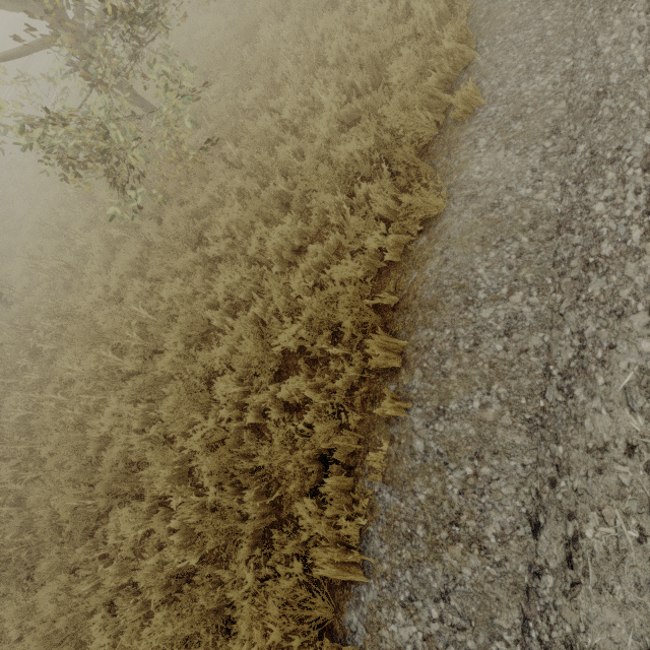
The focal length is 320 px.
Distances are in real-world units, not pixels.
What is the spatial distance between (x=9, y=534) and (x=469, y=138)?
28.0 ft

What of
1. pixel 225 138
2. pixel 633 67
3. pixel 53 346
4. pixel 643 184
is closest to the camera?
pixel 643 184

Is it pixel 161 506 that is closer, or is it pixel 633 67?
pixel 633 67

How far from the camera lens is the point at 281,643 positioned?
2805 mm

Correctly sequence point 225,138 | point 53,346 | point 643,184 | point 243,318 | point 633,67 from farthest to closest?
point 53,346, point 225,138, point 243,318, point 633,67, point 643,184

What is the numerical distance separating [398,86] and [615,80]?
8.04 feet

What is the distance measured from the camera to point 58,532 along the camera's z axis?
5.24 metres

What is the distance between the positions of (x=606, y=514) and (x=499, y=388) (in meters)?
0.94

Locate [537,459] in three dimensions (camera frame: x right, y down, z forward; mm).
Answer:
(1506, 953, 2301)

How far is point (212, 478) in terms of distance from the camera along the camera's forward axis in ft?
11.9

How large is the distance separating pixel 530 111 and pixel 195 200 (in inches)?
217

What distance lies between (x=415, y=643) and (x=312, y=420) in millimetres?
1868

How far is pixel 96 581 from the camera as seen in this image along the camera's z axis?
436 centimetres

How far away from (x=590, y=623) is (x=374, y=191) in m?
4.19

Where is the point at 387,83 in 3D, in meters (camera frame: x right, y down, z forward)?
(1.00, -3.85, 5.18)

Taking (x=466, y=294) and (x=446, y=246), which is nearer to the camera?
(x=466, y=294)

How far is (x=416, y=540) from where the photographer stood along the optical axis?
2514mm

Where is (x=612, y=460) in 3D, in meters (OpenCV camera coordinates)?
(1.79, 0.84, 2.02)

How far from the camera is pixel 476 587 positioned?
224 cm

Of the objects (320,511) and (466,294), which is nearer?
(466,294)

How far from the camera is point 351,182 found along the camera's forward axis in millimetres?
4848

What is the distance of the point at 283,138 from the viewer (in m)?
5.76

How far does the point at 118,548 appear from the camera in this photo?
15.4 ft
